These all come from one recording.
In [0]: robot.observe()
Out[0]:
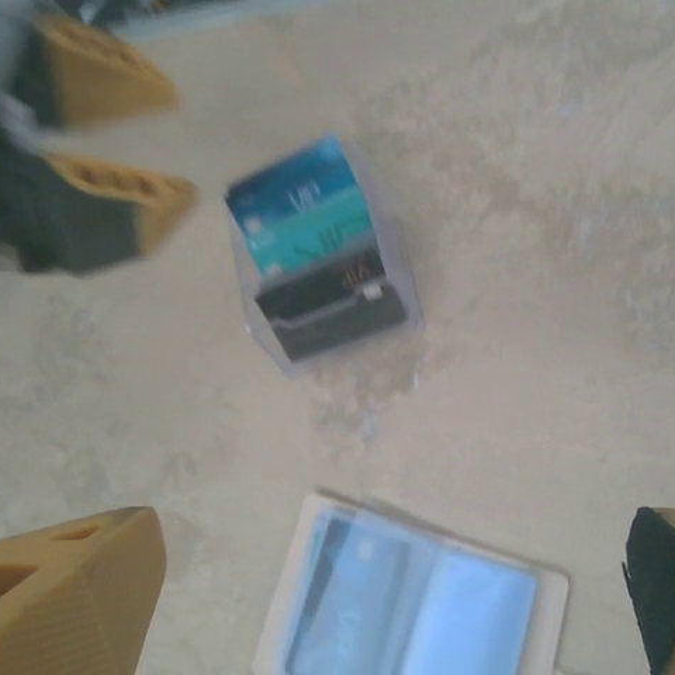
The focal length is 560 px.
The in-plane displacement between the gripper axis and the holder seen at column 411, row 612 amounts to 7 mm to the right and 194 mm down.
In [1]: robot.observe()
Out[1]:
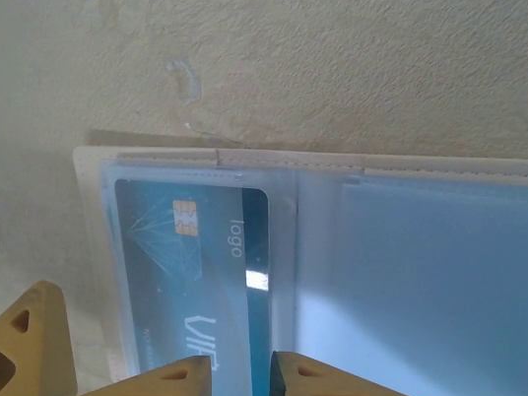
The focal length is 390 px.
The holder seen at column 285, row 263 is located 34 mm from the end effector's fingertips.
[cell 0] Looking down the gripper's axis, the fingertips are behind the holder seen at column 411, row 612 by 129 mm.
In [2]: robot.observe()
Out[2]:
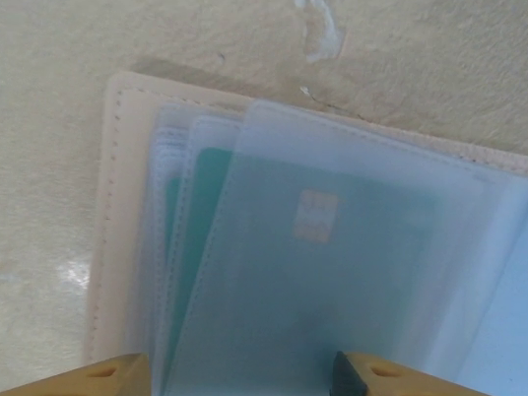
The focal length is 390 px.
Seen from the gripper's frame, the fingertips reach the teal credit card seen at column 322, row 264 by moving 18 mm to the right, 25 mm up and 8 mm forward.
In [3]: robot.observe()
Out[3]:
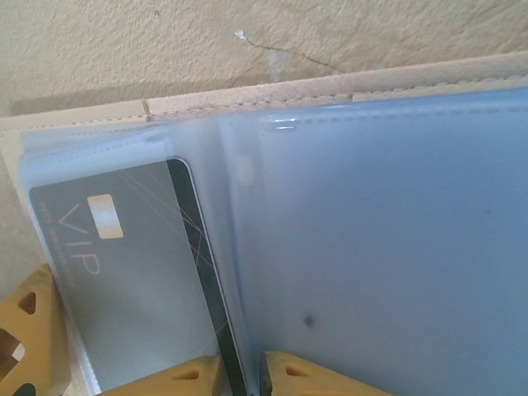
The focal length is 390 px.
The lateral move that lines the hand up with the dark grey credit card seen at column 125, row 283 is 31 mm to the left.
